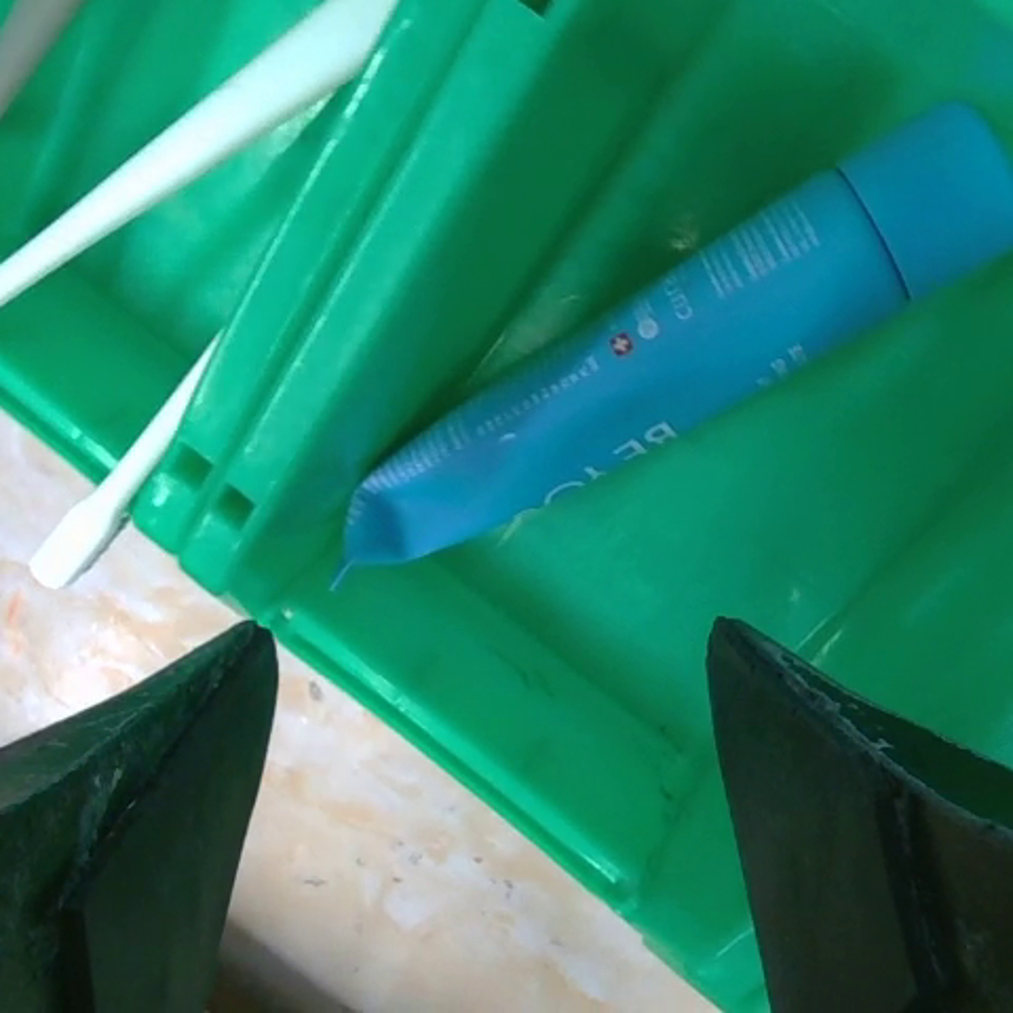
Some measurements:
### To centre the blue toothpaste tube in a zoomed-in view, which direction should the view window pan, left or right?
Right

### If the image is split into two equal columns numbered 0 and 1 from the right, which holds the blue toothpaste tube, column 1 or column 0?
Column 0

